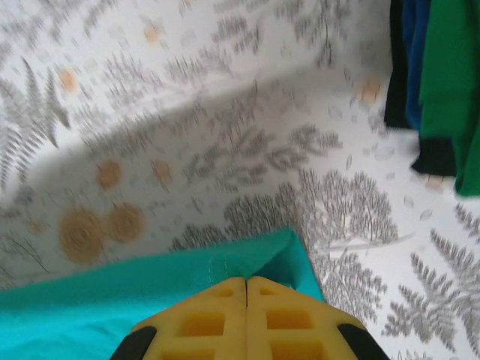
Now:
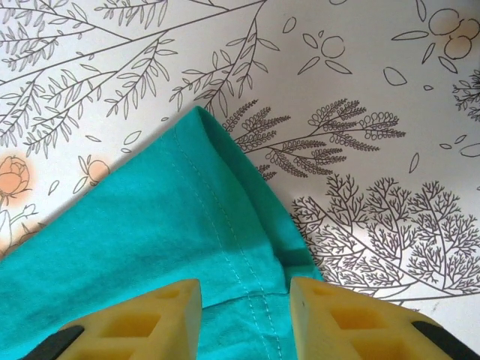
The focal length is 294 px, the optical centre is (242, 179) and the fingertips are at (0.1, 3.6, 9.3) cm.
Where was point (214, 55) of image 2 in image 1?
[232, 100]
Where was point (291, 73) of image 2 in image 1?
[276, 112]
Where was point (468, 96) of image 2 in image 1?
[377, 123]
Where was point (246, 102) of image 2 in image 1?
[250, 128]
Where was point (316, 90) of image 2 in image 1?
[291, 121]
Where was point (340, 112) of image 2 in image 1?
[304, 133]
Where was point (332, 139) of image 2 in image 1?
[300, 148]
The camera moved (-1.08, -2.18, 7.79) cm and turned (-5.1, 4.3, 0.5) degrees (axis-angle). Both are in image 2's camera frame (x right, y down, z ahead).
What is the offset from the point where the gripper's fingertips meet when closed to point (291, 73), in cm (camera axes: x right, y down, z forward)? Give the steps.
Same point in image 1: (276, 112)
Lens distortion: small
Without the rotation = (276, 112) rotated by (5.1, -4.3, -0.5) degrees = (254, 84)
Shift in x = 254 − 291 = -37 px
Pixels from centre = 254 − 242 = 12 px
Depth = (focal length × move right − pixels from centre × move ahead) ÷ shift = (294 × (-1.08) − 12 × 7.79) ÷ (-37) = (-317.52 − 93.48) ÷ (-37) = -411 ÷ (-37) = 11.1 cm
Right of the camera = (x − centre x) × depth ÷ focal length = (291 − 242) × 11.1 ÷ 294 = 1.8 cm
Down from the camera = (y − centre y) × depth ÷ focal length = (73 − 179) × 11.1 ÷ 294 = -4.0 cm
Offset = (right, down, depth) − fingertips = (1.8, -4.0, 11.1) − (0.1, 3.6, 9.3) = (1.7, -7.6, 1.8) cm
If I closed now, would that point be between the fingertips? no
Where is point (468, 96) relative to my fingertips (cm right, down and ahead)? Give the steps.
Same point in image 1: (377, 123)
Lens distortion: small
Without the rotation = (377, 123) rotated by (5.1, -4.3, -0.5) degrees = (353, 96)
Shift in x = 353 − 468 = -115 px
Pixels from centre = 353 − 242 = 111 px
Depth = (focal length × move right − pixels from centre × move ahead) ÷ shift = (294 × (-1.08) − 111 × 7.79) ÷ (-115) = (-317.52 − 864.69) ÷ (-115) = -1182.21 ÷ (-115) = 10.3 cm
Right of the camera = (x − centre x) × depth ÷ focal length = (468 − 242) × 10.3 ÷ 294 = 7.9 cm
Down from the camera = (y − centre y) × depth ÷ focal length = (96 − 179) × 10.3 ÷ 294 = -2.9 cm
Offset = (right, down, depth) − fingertips = (7.9, -2.9, 10.3) − (0.1, 3.6, 9.3) = (7.8, -6.5, 1.0) cm
If I closed now, would that point be between the fingertips? no
